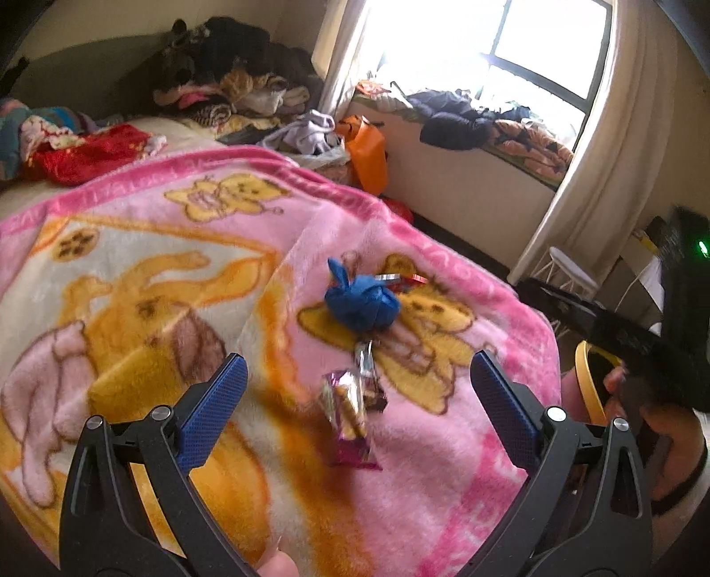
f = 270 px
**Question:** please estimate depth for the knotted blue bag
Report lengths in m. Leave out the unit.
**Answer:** 0.257

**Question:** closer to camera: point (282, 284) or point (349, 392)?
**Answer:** point (349, 392)

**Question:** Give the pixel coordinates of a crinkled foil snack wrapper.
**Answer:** (351, 421)

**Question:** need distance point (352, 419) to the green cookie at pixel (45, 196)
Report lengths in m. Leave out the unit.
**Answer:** Not in frame.

